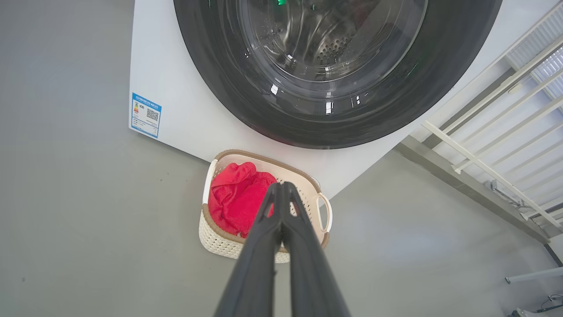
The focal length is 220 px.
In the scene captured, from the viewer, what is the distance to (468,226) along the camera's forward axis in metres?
1.365

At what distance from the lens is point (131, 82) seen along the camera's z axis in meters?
0.466

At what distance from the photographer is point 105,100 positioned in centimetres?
60.3

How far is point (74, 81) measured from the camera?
0.586 meters

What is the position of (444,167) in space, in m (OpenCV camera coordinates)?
(1.253, -0.015, 1.650)

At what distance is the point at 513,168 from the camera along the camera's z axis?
1.689 m

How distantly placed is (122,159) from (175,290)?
1.144 ft

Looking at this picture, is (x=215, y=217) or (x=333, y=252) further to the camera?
(x=333, y=252)

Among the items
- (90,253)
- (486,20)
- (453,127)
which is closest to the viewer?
(486,20)

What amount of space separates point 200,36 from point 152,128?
303 mm

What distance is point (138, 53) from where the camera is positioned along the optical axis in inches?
16.57

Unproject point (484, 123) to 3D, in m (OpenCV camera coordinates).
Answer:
(1.441, -0.339, 1.491)

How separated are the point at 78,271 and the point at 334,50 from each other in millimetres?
628

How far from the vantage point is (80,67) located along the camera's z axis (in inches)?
24.59

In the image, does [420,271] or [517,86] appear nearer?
[420,271]

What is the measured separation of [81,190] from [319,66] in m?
0.573

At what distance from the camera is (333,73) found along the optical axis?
440mm

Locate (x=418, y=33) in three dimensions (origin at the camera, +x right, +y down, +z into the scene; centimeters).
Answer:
(22.4, -22.9, 34.7)

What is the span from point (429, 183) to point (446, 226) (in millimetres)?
386

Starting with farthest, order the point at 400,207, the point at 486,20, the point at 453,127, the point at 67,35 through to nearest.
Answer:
the point at 453,127 > the point at 400,207 > the point at 67,35 > the point at 486,20

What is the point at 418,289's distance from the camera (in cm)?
77.1

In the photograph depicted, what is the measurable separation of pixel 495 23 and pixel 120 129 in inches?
33.71

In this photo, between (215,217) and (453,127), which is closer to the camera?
(215,217)
